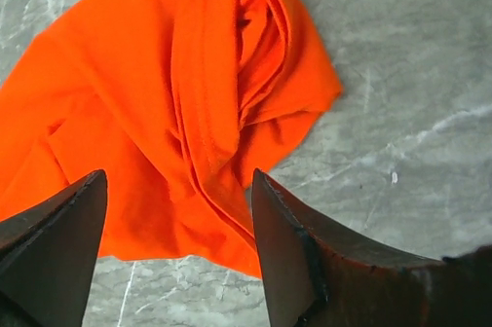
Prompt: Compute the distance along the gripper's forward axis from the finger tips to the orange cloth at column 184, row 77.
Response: About 4.2 in

